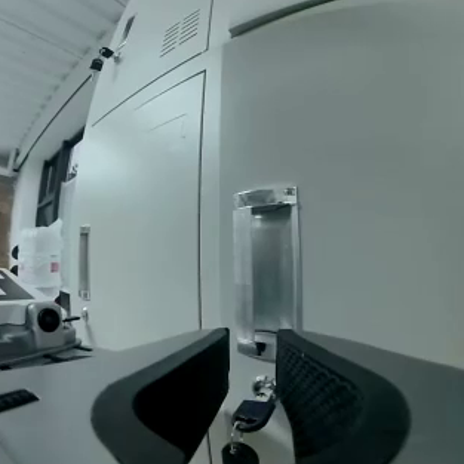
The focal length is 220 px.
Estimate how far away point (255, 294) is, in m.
0.137
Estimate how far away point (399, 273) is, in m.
0.106
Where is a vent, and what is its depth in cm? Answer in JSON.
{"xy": [178, 33], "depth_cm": 24.2}
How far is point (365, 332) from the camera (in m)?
0.109
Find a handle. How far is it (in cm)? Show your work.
Location: (267, 291)
Edges: (265, 189), (269, 361)
Size in the image = √((269 − 265)² + (361 − 189)²) = 172 px
Actual size ≈ 11.1 cm
Depth = focal length × actual size / size in the image = 220 × 11.1 / 172 = 14.2 cm
